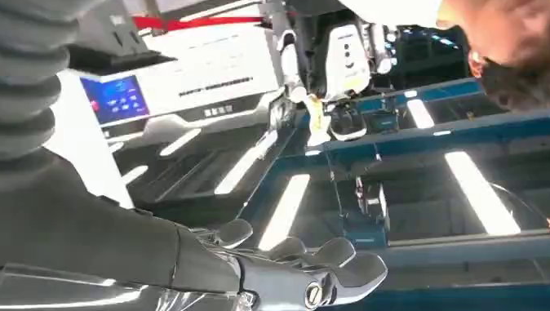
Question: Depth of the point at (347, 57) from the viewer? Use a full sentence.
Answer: The distance between the lens and the point at (347, 57) is 1.80 m.

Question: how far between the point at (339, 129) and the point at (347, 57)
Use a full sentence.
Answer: Measured point to point, the point at (339, 129) and the point at (347, 57) are 0.44 m apart.

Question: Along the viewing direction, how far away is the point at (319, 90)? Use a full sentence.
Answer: The point at (319, 90) is at a depth of 1.89 m.

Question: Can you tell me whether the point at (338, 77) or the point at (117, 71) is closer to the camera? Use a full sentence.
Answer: In the comparison between the point at (338, 77) and the point at (117, 71), the closer to the camera is the point at (117, 71).

